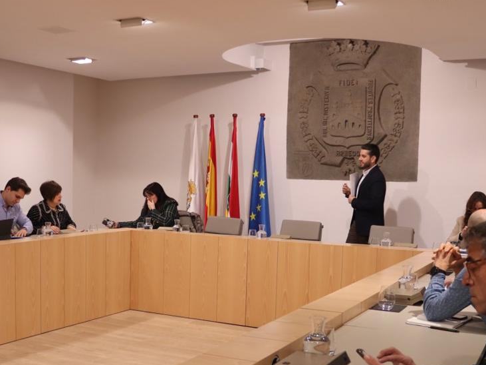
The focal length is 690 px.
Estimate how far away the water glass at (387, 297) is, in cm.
387.0
